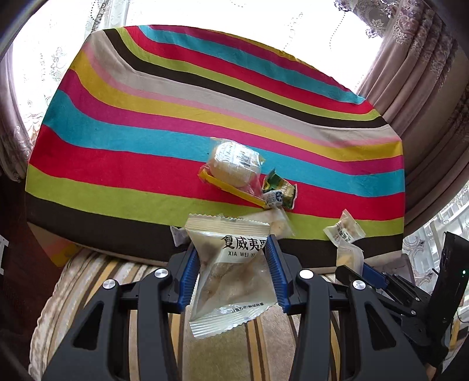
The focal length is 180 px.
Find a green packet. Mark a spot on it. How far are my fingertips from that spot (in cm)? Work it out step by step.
Where the fingertips would meet: at (234, 242), depth ≈ 13.1 cm
Green packet: at (272, 181), depth ≈ 27.5 cm
Forward = object depth - fingertip depth = 27.5 - 13.1 = 14.4 cm
Right of the fingertips ≈ 5.8 cm
Down from the fingertips ≈ -5.5 cm
Total distance = √(forward² + right² + down²) = √(14.4² + 5.8² + (-5.5)²) = 16.5 cm
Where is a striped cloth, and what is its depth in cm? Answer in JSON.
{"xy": [137, 107], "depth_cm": 29.2}
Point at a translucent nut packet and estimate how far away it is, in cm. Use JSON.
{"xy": [235, 287], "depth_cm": 9.9}
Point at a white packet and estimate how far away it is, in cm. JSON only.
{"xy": [275, 217], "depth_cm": 23.4}
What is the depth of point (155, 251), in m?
0.181
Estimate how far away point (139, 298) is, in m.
0.056
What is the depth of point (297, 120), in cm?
45.8
